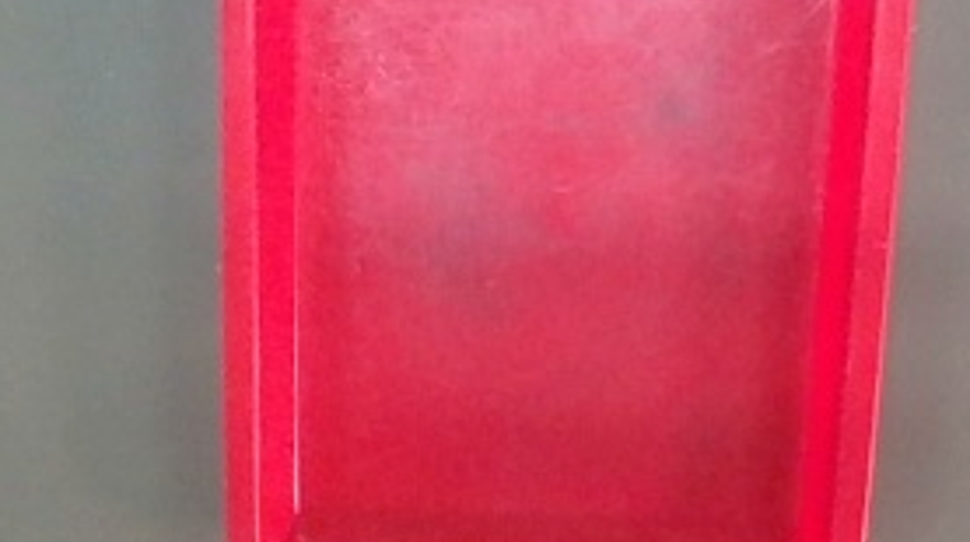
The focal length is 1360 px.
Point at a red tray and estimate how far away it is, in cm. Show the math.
Pixel: (569, 75)
Edges: (226, 215), (887, 247)
Apparent size = √((887 − 226)² + (247 − 215)²) = 662 px
True size ≈ 26.3 cm
Depth = focal length × true size ÷ apparent size = 1360 × 26.3 ÷ 662 = 54.0 cm
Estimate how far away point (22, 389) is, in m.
0.578
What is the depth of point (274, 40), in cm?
53.8
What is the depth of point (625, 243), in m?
0.566
